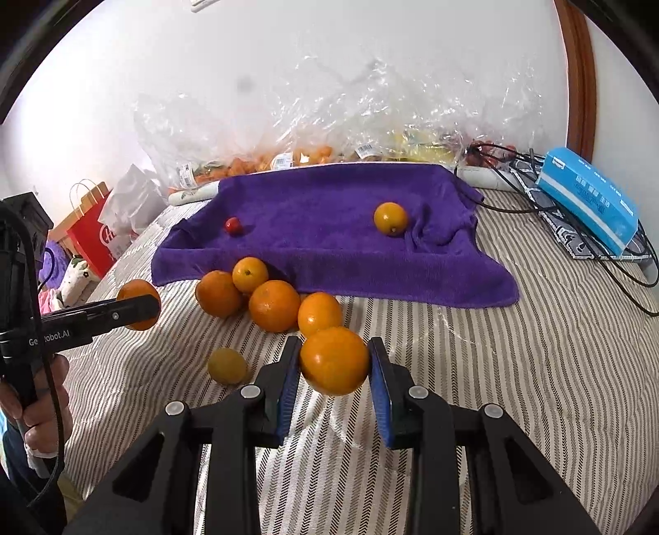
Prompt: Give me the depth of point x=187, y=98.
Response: ~301 millimetres.

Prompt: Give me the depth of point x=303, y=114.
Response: ~401 millimetres.

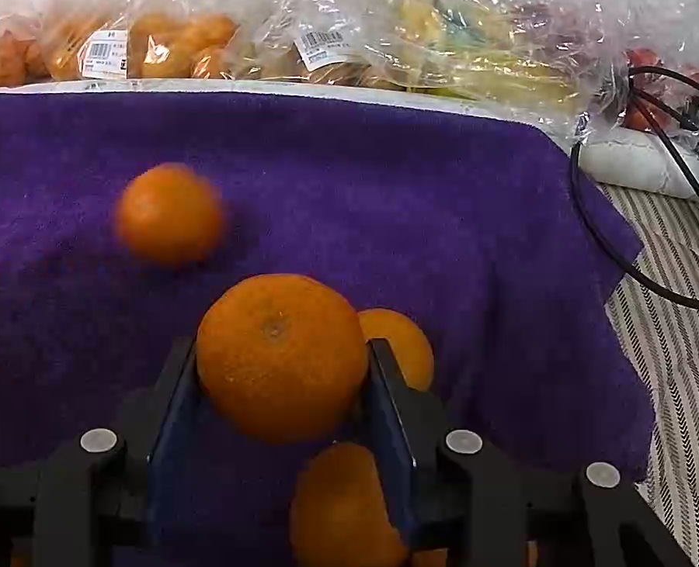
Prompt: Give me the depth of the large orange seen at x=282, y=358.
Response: ~100 millimetres.

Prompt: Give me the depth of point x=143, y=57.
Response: ~261 millimetres.

